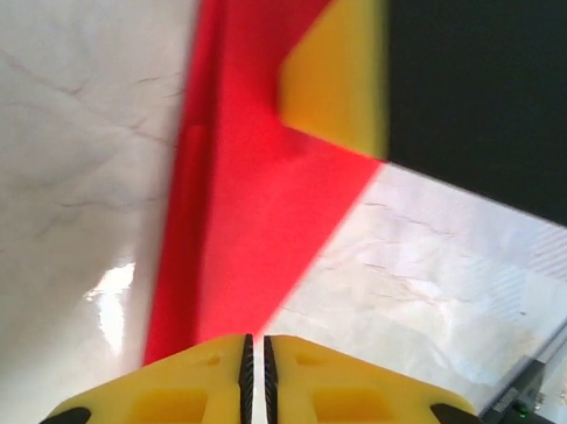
How far does the arm still need to advance before the fingertips are even with the red sheet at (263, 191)?
A: 0.045 meters B: 0.092 meters
-> A
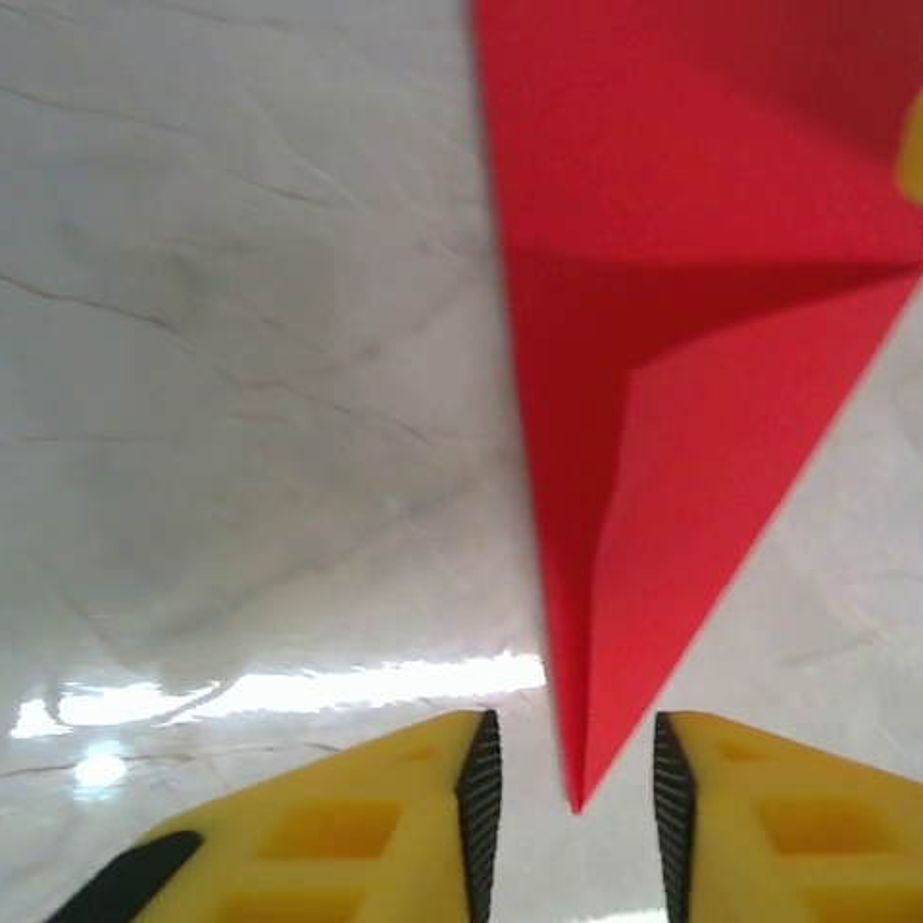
How far does the arm still need to advance before the fingertips are even with the red paper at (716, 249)?
A: 0.031 meters B: 0.117 meters C: 0.048 meters D: 0.075 meters
-> D
